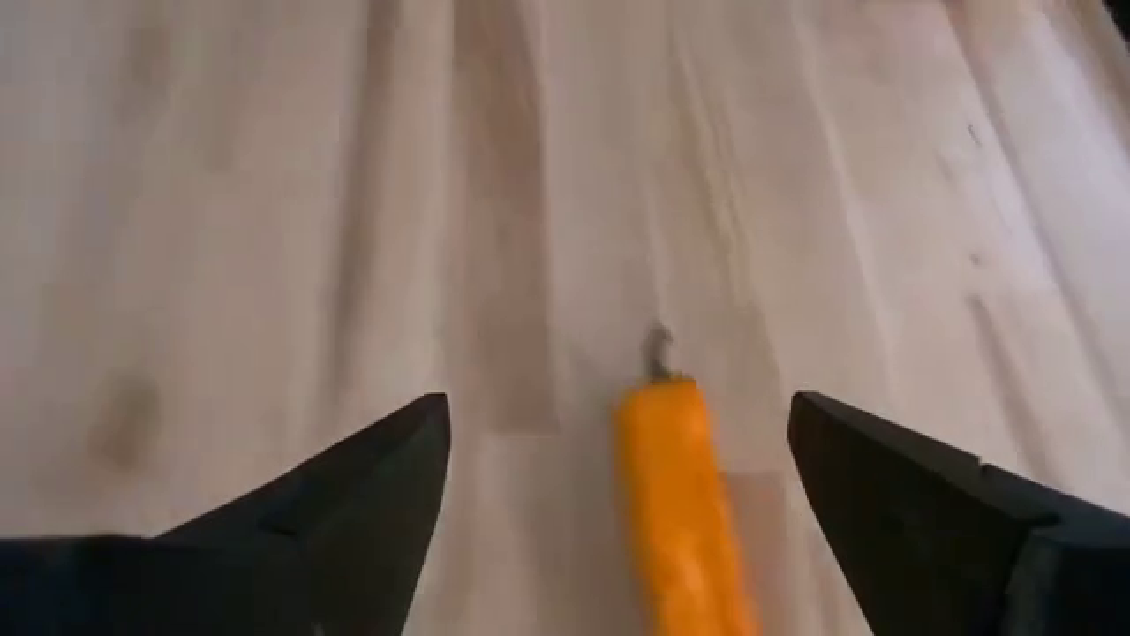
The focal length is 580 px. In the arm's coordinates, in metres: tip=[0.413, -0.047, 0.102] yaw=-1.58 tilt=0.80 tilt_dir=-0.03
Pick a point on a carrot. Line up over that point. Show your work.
Carrot: at (680, 504)
Where the gripper would land: (597, 496)
Offset right in the picture ≈ 0.025 m
Offset up in the picture ≈ -0.006 m
Picture right, in the arm's axes = (cos(yaw), sin(yaw)) = (cos(-1.58), sin(-1.58)) = (-0.009, -1.000)
Picture up, in the arm's axes = (-sin(yaw), cos(yaw)) = (1.000, -0.009)
Move = offset right × picture right + offset up × picture up = 0.025 × (-0.009, -1.000) + (-0.006) × (1.000, -0.009) = (-0.006, -0.025) m
New position = tip + move = (0.413, -0.047) + (-0.006, -0.025) = (0.407, -0.072) m
Length of the move = √((-0.006)² + (-0.025)²) = 0.026 m
Lined up already (within 0.02 m)? 0.026 ≥ 0.02, so no
